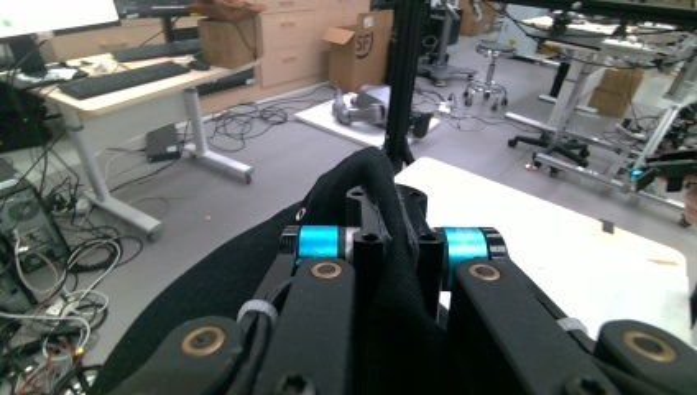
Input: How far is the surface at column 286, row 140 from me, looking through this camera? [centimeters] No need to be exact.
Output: 242
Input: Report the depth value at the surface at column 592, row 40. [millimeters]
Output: 1811
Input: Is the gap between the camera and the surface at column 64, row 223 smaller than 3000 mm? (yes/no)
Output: yes
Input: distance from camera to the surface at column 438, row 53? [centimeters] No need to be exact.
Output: 379
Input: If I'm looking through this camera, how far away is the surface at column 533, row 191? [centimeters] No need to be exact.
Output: 202
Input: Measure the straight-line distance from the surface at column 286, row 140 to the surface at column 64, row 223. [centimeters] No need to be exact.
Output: 129
